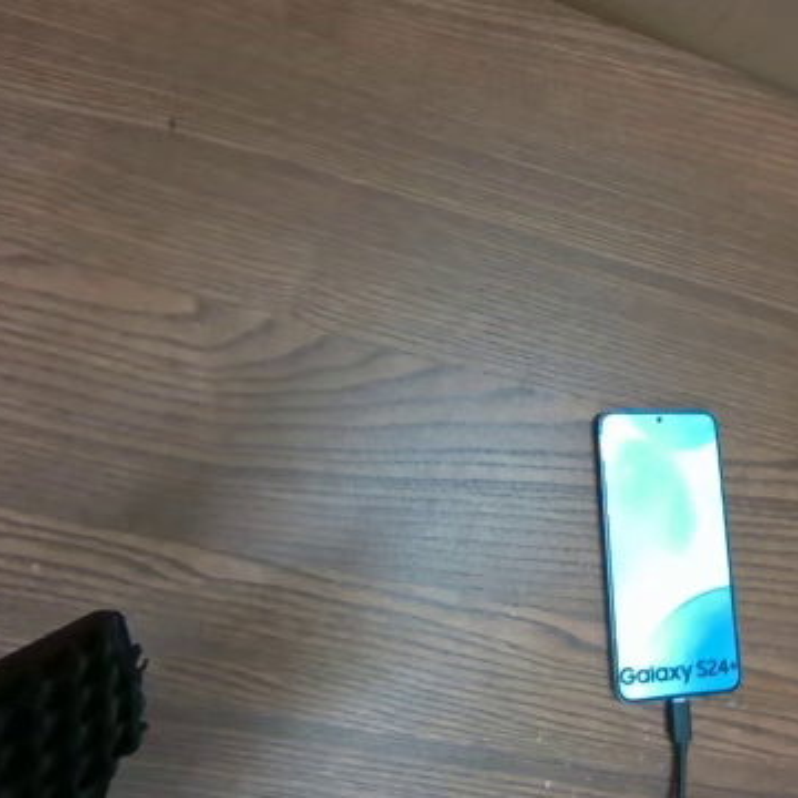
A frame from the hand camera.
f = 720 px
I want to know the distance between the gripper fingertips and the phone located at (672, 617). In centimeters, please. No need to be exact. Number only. 33
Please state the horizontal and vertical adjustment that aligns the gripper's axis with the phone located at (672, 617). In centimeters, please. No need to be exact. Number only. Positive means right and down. [10, 21]
